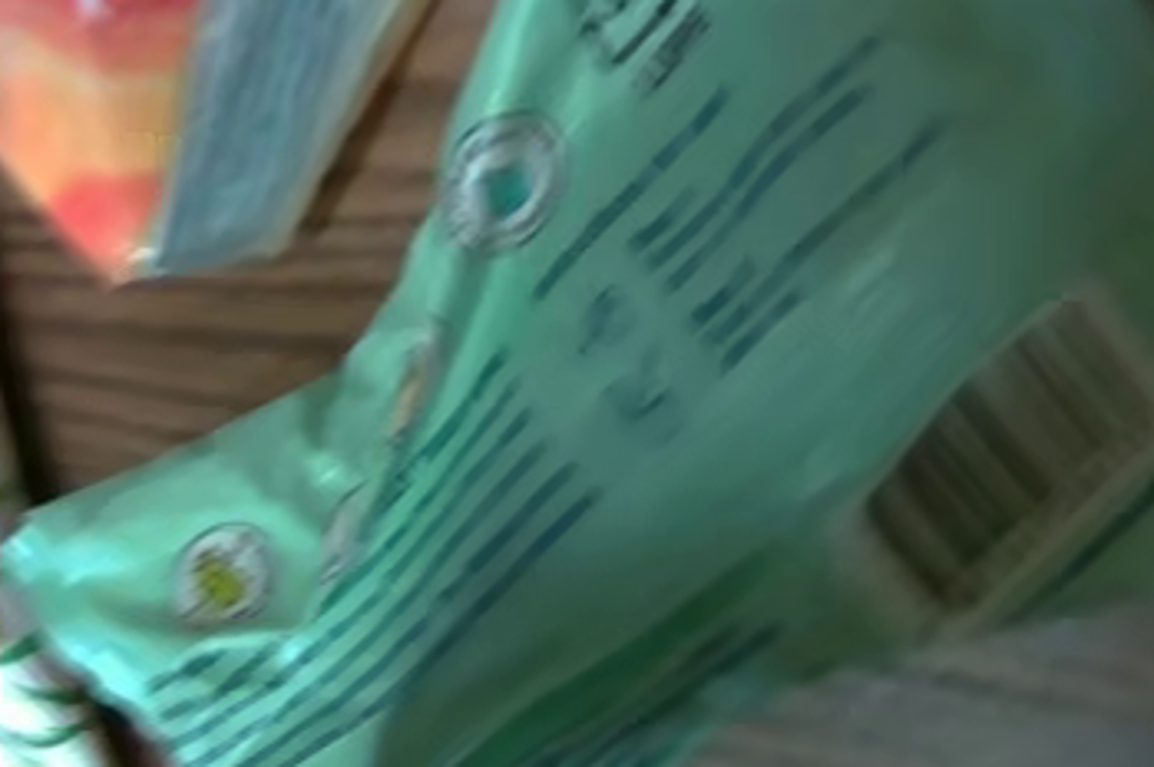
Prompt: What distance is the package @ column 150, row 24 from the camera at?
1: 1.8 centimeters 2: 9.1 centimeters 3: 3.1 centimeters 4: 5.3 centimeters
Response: 2

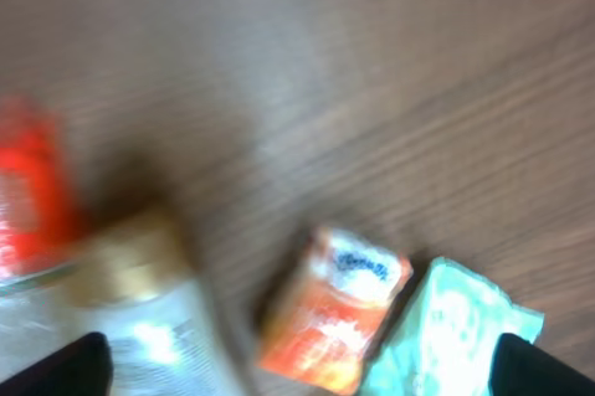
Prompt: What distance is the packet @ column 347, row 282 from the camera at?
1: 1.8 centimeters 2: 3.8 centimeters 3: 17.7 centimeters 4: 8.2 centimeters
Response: 3

